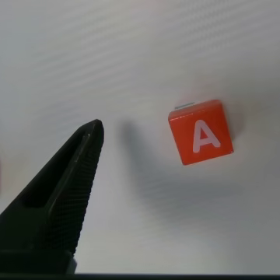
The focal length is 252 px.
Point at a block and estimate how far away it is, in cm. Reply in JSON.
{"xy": [200, 133], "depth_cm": 13.6}
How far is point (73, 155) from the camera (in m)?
0.099
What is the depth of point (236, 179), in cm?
16.1
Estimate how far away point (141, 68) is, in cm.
14.0
